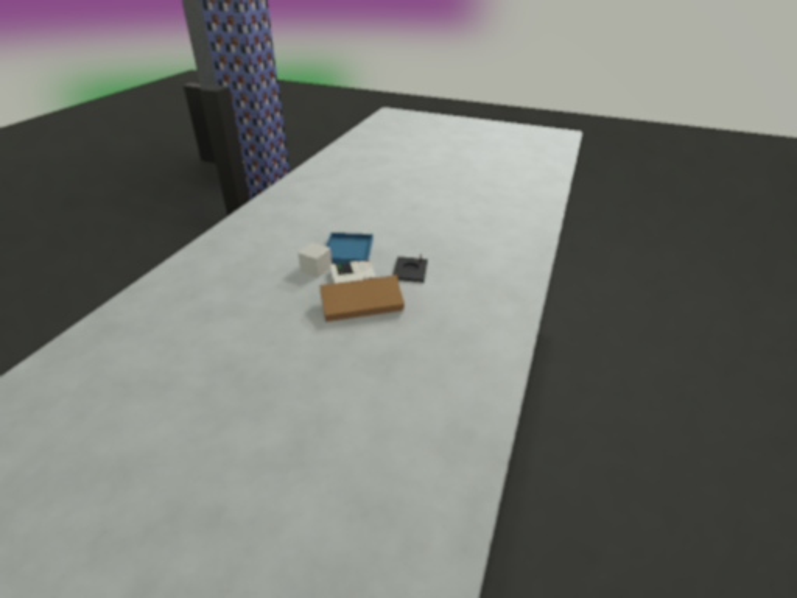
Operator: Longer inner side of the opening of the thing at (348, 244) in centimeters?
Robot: 11 centimetres
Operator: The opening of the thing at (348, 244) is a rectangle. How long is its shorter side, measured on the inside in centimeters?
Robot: 9 centimetres
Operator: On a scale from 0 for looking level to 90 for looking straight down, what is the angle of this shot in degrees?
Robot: 37°
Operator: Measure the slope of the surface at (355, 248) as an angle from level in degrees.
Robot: 1°
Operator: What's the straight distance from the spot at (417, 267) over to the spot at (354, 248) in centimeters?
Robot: 16 centimetres
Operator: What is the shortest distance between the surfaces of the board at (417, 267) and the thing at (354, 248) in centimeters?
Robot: 6 centimetres
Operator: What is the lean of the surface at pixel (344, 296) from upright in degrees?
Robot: 73°
